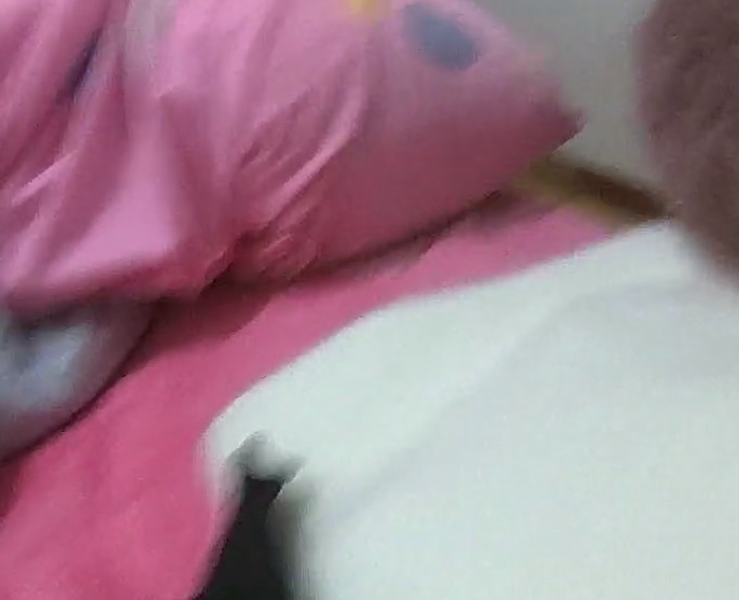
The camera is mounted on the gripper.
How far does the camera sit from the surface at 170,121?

38.3 centimetres.

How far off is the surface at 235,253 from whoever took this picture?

42.5 centimetres.

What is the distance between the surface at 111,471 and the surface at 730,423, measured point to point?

25.4 centimetres.

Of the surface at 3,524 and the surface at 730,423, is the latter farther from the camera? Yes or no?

No.

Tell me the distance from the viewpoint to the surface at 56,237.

38.7 centimetres.

